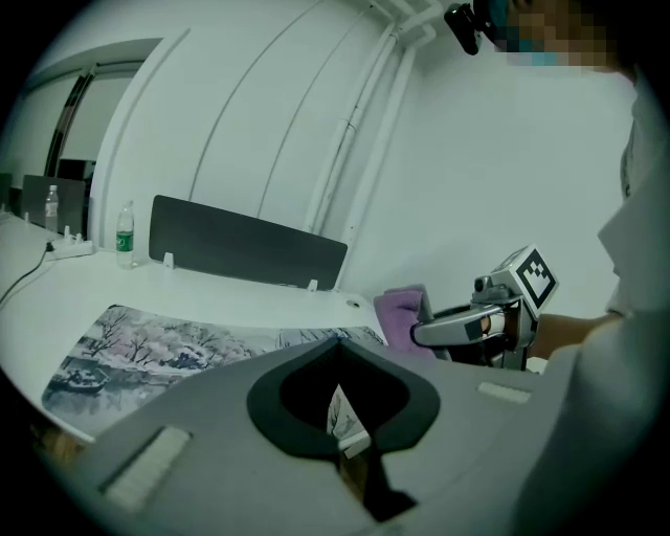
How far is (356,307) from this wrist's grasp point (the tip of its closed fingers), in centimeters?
62.6

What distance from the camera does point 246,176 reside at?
22.06 inches

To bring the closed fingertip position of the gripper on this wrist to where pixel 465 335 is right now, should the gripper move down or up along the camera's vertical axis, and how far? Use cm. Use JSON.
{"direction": "down", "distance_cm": 2.3}

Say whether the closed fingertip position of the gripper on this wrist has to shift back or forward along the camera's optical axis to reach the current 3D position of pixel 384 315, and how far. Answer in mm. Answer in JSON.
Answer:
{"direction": "forward", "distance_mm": 76}

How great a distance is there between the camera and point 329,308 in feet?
2.05

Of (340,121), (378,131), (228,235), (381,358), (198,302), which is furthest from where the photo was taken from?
(378,131)

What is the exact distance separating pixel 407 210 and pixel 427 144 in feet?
1.28

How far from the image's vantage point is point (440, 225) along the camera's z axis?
582 mm

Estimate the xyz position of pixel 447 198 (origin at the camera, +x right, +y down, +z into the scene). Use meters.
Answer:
(0.467, -0.276, 0.564)

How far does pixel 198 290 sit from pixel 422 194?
38.26 inches

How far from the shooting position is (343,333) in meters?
0.49

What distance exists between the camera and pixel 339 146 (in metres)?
0.60

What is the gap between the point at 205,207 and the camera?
1.414 feet

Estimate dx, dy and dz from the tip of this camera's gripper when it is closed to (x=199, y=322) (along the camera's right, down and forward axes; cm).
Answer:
(-34.3, 9.2, 18.7)

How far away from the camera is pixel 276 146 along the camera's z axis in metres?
0.57

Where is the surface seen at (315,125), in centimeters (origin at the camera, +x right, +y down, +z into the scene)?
(-10.2, -64.8, 59.6)

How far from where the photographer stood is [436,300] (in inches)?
21.82

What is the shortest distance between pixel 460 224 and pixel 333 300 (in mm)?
620

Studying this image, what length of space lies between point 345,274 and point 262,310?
510mm

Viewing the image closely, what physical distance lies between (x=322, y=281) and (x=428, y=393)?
27.67 inches

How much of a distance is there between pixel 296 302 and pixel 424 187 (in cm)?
76.2

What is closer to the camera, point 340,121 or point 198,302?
point 198,302

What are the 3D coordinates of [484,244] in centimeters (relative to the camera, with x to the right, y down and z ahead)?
(52.5, -6.8, 44.4)

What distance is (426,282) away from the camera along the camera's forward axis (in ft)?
1.96

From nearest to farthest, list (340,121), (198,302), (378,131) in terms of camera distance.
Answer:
(198,302) → (340,121) → (378,131)

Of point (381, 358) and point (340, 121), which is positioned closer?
point (381, 358)
